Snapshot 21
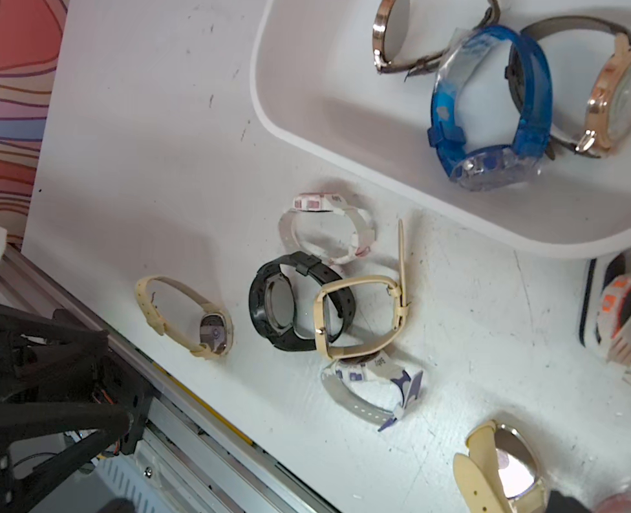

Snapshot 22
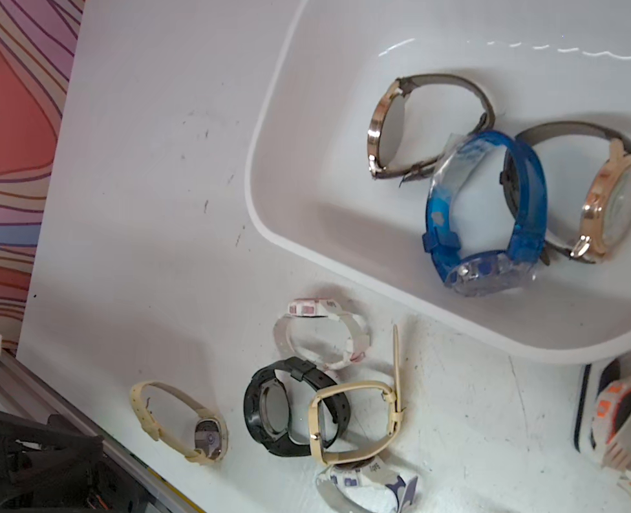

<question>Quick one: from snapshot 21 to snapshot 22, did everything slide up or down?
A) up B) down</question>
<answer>B</answer>
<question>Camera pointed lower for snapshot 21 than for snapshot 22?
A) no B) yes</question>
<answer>B</answer>
